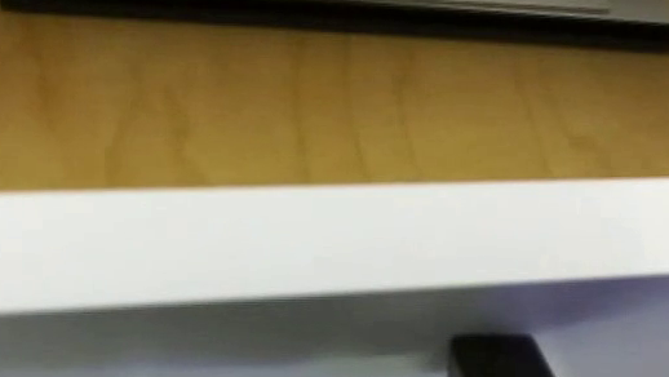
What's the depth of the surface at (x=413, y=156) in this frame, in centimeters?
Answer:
approximately 30.2 centimeters
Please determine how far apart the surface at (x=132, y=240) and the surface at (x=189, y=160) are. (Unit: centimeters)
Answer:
approximately 15.2 centimeters
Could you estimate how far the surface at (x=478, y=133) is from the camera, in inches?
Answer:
approximately 12.3 inches
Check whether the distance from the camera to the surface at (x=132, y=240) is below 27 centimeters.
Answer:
yes
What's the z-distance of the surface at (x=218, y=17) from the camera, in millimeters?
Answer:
approximately 310 millimeters
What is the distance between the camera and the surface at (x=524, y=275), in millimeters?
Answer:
approximately 144 millimeters
